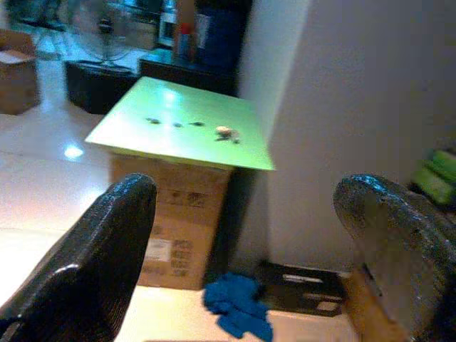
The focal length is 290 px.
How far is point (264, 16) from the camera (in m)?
1.15
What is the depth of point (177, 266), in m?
0.92
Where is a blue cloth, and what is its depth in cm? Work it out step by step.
Position in the image: (238, 314)
Edges: (217, 318), (262, 302)
Span in pixels = √((262 − 217)² + (318 − 302)²) = 48 px
True span ≈ 16.4 cm
Distance from the camera = focal length × true span ÷ span in pixels = 290 × 16.4 ÷ 48 = 99.1 cm
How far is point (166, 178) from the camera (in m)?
0.76
